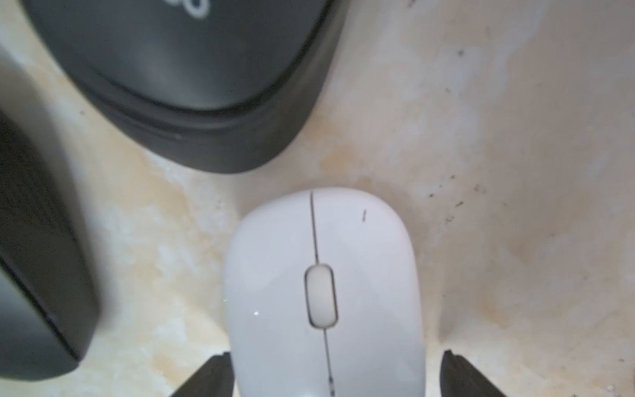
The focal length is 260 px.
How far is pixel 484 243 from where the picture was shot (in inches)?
3.26

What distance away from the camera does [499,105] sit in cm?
7.1

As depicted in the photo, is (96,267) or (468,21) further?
(96,267)

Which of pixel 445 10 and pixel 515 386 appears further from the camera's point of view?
pixel 515 386

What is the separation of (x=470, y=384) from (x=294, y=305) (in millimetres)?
55

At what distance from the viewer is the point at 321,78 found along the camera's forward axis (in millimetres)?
67

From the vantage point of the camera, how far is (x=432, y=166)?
3.01 inches

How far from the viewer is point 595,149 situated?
7.3 cm

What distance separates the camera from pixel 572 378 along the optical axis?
98 millimetres

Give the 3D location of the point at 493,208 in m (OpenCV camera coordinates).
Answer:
(0.055, 0.003, 0.079)

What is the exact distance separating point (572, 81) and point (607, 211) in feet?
0.136

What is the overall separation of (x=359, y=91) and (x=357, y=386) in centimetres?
7.5

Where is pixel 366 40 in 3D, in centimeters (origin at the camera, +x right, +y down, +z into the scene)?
(1.3, -3.7, 6.8)

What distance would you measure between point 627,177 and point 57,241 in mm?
175

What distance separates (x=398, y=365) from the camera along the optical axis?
68mm

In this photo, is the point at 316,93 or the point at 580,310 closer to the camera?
the point at 316,93

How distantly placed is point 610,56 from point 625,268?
0.066 m

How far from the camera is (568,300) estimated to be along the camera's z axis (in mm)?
88

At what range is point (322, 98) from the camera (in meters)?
0.072

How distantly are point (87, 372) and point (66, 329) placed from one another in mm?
36

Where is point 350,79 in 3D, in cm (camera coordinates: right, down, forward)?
(0.9, -2.9, 7.1)
